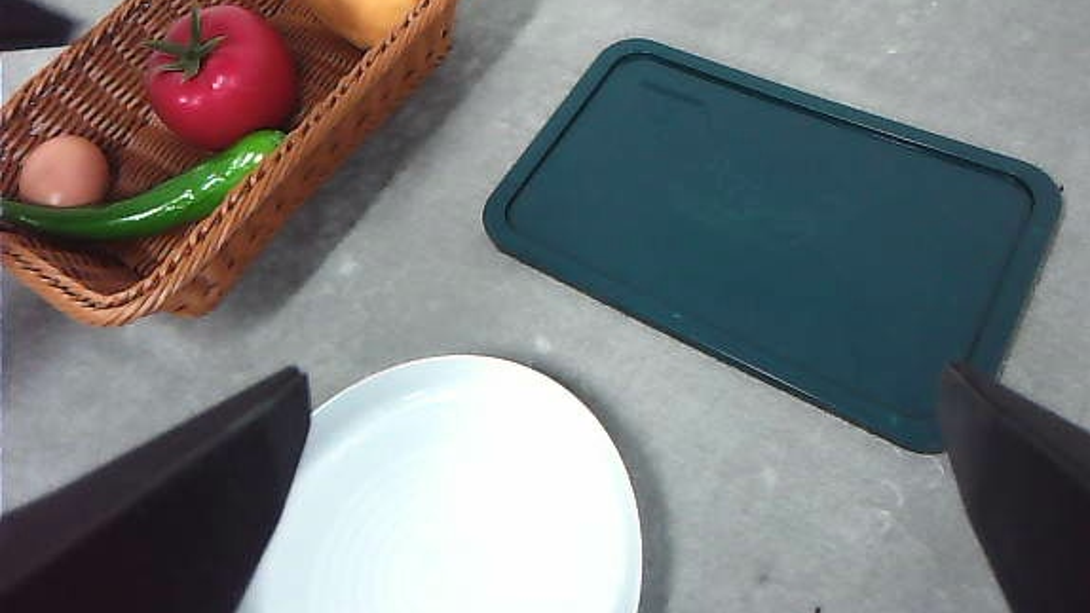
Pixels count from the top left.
Suppose the tray at (770, 228) exactly fills one box and the tomato at (221, 74) exactly fills another. Which box holds the tray at (770, 228), the bigger box or the smaller box?
=> The bigger box
Is the tomato at (221, 74) less likely than the tray at (770, 228) to fit entirely within the robot hand?
=> No
